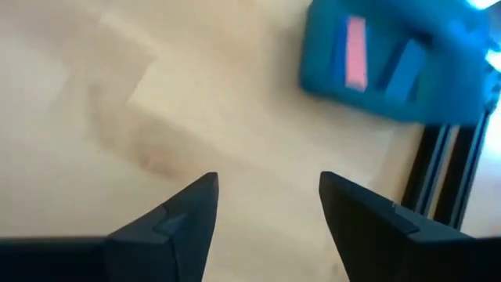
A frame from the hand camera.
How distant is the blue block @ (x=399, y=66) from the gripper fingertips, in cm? 26.6 centimeters away.
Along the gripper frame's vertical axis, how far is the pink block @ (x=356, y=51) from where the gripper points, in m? The gripper should go 0.051 meters up.
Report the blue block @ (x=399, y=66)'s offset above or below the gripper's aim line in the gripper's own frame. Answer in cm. Move 3.4 centimeters up.
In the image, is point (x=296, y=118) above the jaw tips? Yes.
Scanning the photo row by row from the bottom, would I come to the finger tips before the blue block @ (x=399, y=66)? Yes.
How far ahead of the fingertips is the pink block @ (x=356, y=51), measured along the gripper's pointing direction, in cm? Estimated 16.2 centimeters.
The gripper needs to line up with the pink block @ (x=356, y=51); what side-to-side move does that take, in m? That's 0.089 meters right.
